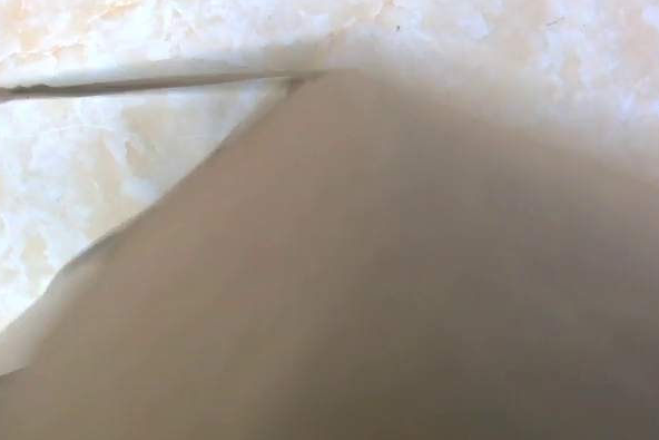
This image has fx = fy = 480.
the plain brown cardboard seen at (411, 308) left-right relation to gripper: right
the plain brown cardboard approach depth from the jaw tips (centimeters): 7.7
